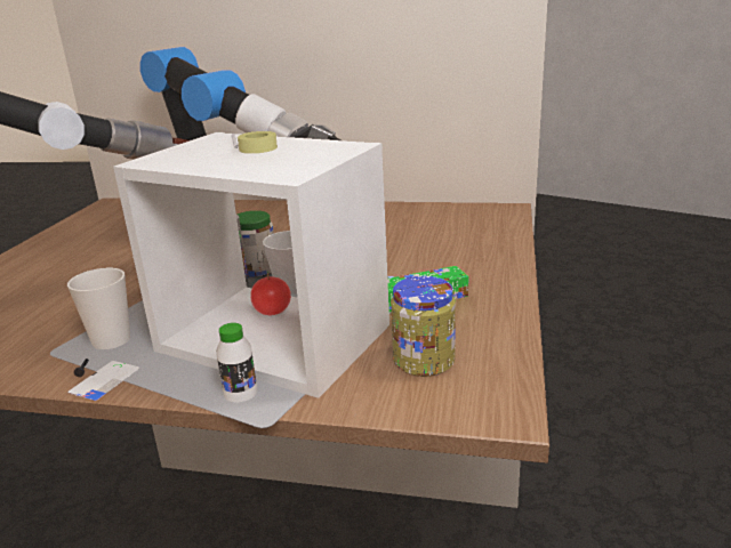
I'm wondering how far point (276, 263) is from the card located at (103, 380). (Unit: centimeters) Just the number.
33.6
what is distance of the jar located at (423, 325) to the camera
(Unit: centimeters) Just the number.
83.0
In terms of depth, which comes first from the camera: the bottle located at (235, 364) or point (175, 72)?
bottle located at (235, 364)
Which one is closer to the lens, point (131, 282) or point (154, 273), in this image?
point (154, 273)
